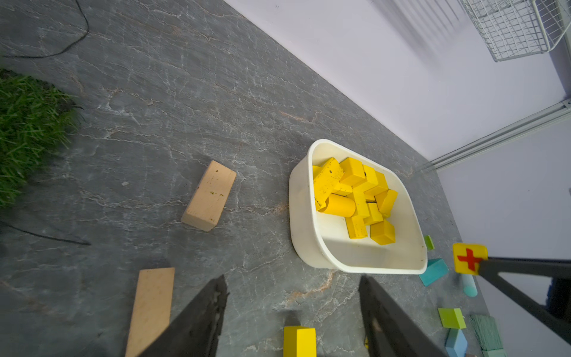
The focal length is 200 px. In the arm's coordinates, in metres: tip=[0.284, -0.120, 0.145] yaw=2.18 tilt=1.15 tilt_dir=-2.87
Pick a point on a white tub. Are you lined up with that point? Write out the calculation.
White tub: at (324, 246)
Going straight down, the gripper lands at: (204, 300)
Offset right in the picture ≈ 0.091 m
Offset up in the picture ≈ 0.044 m
Picture right, in the arm's axes = (cos(yaw), sin(yaw)) = (cos(2.18), sin(2.18)) = (-0.572, 0.820)
Picture up, in the arm's axes = (-sin(yaw), cos(yaw)) = (-0.820, -0.572)
Move = offset right * picture right + offset up * picture up = 0.091 * (-0.572, 0.820) + 0.044 * (-0.820, -0.572) = (-0.088, 0.049) m
New position = tip + move = (0.284, -0.120) + (-0.088, 0.049) = (0.196, -0.071) m
Distance to move = sqrt((-0.088)^2 + 0.049^2) = 0.101 m
Lined up (within 0.02 m)? 0.101 >= 0.02, so no
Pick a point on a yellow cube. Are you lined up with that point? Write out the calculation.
Yellow cube: at (354, 175)
Going straight down, the gripper lands at: (204, 300)
Offset right in the picture ≈ 0.169 m
Offset up in the picture ≈ 0.154 m
Picture right, in the arm's axes = (cos(yaw), sin(yaw)) = (cos(2.18), sin(2.18)) = (-0.572, 0.820)
Picture up, in the arm's axes = (-sin(yaw), cos(yaw)) = (-0.820, -0.572)
Move = offset right * picture right + offset up * picture up = 0.169 * (-0.572, 0.820) + 0.154 * (-0.820, -0.572) = (-0.223, 0.050) m
New position = tip + move = (0.284, -0.120) + (-0.223, 0.050) = (0.061, -0.070) m
Distance to move = sqrt((-0.223)^2 + 0.050^2) = 0.229 m
Lined up (within 0.02 m)? 0.229 >= 0.02, so no
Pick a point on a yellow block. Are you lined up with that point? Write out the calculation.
Yellow block: at (300, 341)
Going straight down, the gripper lands at: (204, 300)
Offset right in the picture ≈ 0.090 m
Offset up in the picture ≈ -0.031 m
Picture right, in the arm's axes = (cos(yaw), sin(yaw)) = (cos(2.18), sin(2.18)) = (-0.572, 0.820)
Picture up, in the arm's axes = (-sin(yaw), cos(yaw)) = (-0.820, -0.572)
Move = offset right * picture right + offset up * picture up = 0.090 * (-0.572, 0.820) + (-0.031) * (-0.820, -0.572) = (-0.026, 0.092) m
New position = tip + move = (0.284, -0.120) + (-0.026, 0.092) = (0.258, -0.028) m
Distance to move = sqrt((-0.026)^2 + 0.092^2) = 0.096 m
Lined up (within 0.02 m)? 0.096 >= 0.02, so no
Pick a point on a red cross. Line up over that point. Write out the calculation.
Red cross: at (468, 258)
Going straight down, the gripper lands at: (204, 300)
Offset right in the picture ≈ 0.213 m
Offset up in the picture ≈ 0.033 m
Picture right, in the arm's axes = (cos(yaw), sin(yaw)) = (cos(2.18), sin(2.18)) = (-0.572, 0.820)
Picture up, in the arm's axes = (-sin(yaw), cos(yaw)) = (-0.820, -0.572)
Move = offset right * picture right + offset up * picture up = 0.213 * (-0.572, 0.820) + 0.033 * (-0.820, -0.572) = (-0.149, 0.156) m
New position = tip + move = (0.284, -0.120) + (-0.149, 0.156) = (0.135, 0.036) m
Distance to move = sqrt((-0.149)^2 + 0.156^2) = 0.216 m
Lined up already (within 0.02 m)? 0.216 >= 0.02, so no
